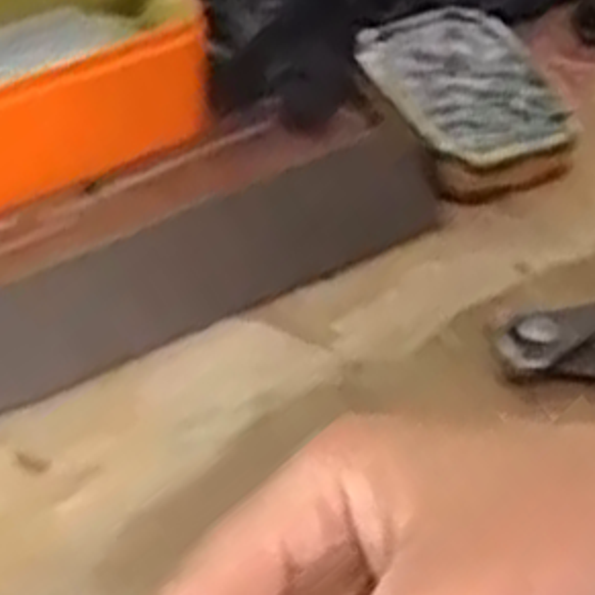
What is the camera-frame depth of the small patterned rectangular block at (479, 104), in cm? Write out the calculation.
Opposite edges: (412, 15), (531, 185)
Actual size across the view ≈ 7.8 cm
Size in the image = √((531 - 412)² + (185 - 15)²) = 208 px
Focal length ≈ 1490 px
Depth = focal length · actual size / size in the image = 1490 · 7.8 / 208 = 55.9 cm
